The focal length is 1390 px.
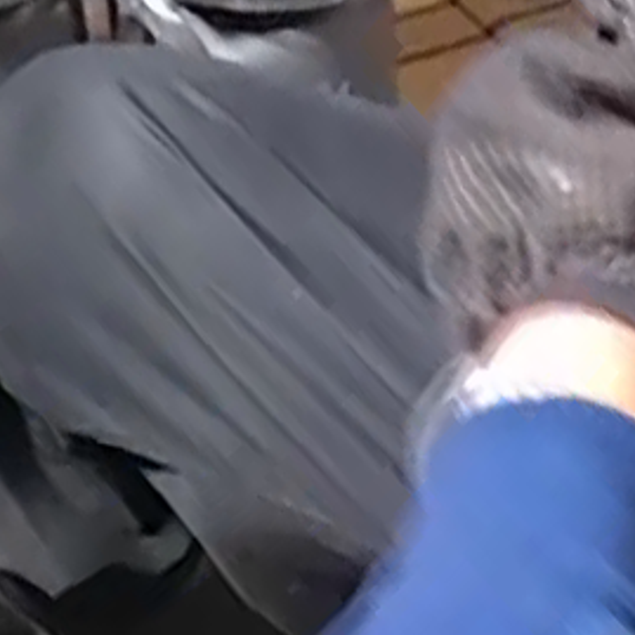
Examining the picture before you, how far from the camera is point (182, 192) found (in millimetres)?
432

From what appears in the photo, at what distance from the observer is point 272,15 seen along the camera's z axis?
2.553 ft

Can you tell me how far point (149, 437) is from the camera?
448 millimetres

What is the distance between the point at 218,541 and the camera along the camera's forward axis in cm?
47.6

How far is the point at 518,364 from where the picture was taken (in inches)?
11.17

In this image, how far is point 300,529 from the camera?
0.442m

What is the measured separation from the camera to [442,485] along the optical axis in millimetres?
254

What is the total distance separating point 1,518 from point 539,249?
25.4cm

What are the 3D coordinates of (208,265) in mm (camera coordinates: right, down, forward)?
(-32, -16, 415)

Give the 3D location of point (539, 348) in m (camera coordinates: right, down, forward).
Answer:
(0.046, 0.006, 0.284)

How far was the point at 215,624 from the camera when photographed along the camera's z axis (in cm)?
71.5

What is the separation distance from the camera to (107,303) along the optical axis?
0.426m

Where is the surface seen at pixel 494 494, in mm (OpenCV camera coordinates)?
(31, 31, 246)

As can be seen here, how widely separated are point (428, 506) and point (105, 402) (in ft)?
0.707
